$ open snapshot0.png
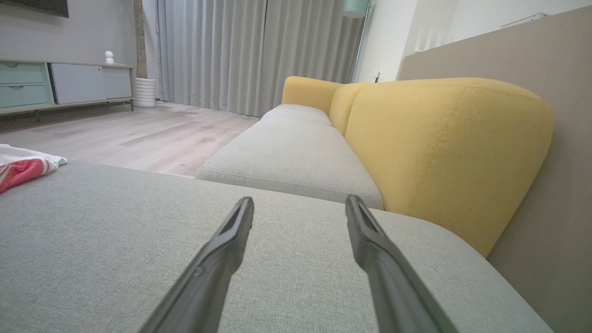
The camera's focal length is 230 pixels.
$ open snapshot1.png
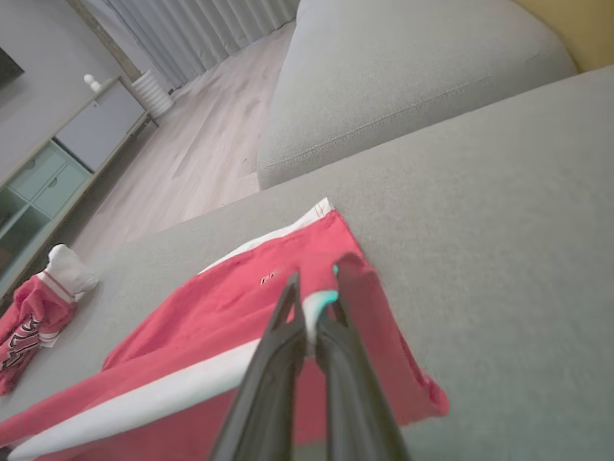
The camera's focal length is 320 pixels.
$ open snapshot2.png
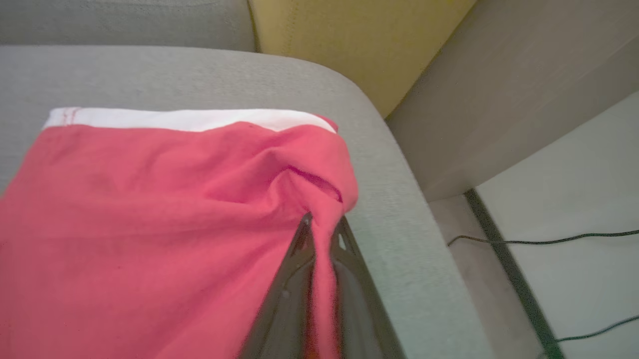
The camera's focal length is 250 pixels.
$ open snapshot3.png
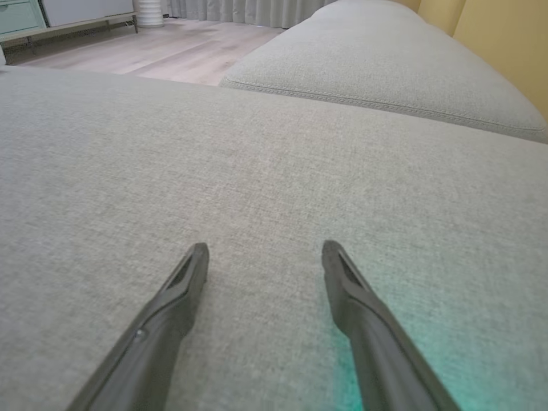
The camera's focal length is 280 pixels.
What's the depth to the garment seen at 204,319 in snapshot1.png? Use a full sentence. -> Relative to the camera, the garment seen at 204,319 in snapshot1.png sits at a depth of 0.30m.
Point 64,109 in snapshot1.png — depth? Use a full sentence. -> Point 64,109 in snapshot1.png is at a depth of 2.53m.
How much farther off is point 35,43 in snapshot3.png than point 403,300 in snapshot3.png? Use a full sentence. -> From the camera, point 35,43 in snapshot3.png is more distant than point 403,300 in snapshot3.png by 1.95m.
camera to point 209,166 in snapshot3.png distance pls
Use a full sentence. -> The scene depth at point 209,166 in snapshot3.png is 0.16m.
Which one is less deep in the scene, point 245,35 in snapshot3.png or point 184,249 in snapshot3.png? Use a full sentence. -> Checking point 245,35 in snapshot3.png against point 184,249 in snapshot3.png, the one with less depth is point 184,249 in snapshot3.png.
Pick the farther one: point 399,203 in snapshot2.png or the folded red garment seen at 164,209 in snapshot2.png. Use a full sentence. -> Of the pair point 399,203 in snapshot2.png and the folded red garment seen at 164,209 in snapshot2.png, the one farther out is point 399,203 in snapshot2.png.
